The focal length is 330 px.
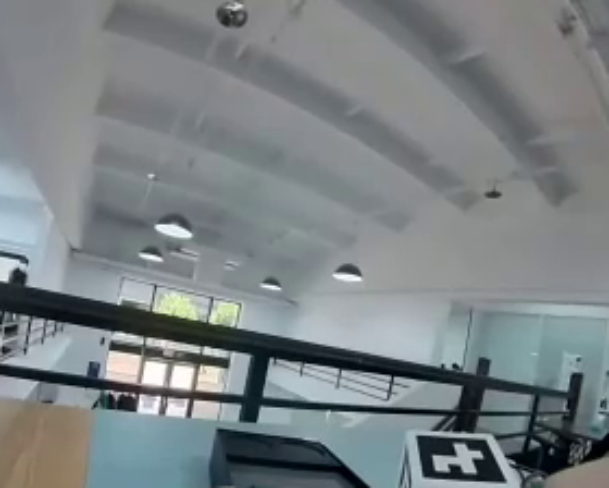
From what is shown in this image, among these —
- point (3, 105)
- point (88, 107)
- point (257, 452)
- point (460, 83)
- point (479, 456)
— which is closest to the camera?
point (479, 456)

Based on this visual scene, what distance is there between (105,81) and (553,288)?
6.667 metres

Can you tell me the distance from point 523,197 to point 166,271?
6027 mm

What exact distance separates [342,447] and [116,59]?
429.5cm

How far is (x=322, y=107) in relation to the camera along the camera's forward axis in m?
3.956

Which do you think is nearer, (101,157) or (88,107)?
(88,107)

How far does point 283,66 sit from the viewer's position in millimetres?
3509

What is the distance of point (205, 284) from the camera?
584.0cm

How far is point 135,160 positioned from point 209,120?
4.946ft

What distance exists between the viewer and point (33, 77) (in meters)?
1.851

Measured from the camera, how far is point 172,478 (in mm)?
401

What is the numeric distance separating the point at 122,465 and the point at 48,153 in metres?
3.665

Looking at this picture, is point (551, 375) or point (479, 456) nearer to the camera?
point (479, 456)

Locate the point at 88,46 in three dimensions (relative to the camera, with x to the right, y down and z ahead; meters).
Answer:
(-1.949, -2.028, 2.697)

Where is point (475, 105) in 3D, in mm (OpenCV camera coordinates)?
(1695, -1426, 3223)

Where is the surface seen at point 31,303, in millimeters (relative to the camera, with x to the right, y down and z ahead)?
(-719, 121, 689)

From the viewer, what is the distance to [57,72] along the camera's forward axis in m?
2.270

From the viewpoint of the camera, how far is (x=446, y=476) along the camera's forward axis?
0.503ft

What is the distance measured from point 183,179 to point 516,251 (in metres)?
5.428

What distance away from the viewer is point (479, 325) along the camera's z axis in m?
5.720

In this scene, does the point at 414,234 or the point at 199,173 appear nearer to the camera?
the point at 199,173

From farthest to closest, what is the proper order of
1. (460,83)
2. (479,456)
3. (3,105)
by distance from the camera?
(460,83) > (3,105) > (479,456)

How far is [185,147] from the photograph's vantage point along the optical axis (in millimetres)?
4809
